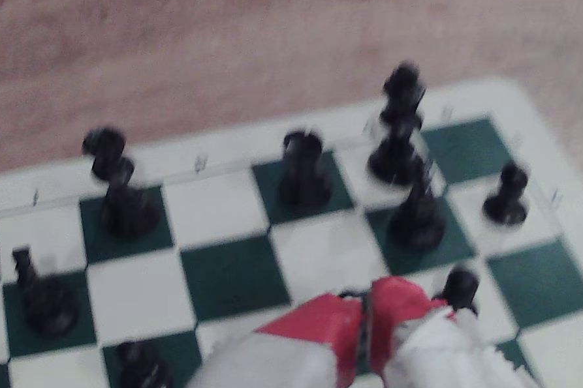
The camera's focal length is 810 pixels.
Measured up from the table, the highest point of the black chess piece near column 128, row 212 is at 0.04 meters.
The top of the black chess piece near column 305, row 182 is 0.04 meters above the table.
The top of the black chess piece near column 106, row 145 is 0.05 meters above the table.
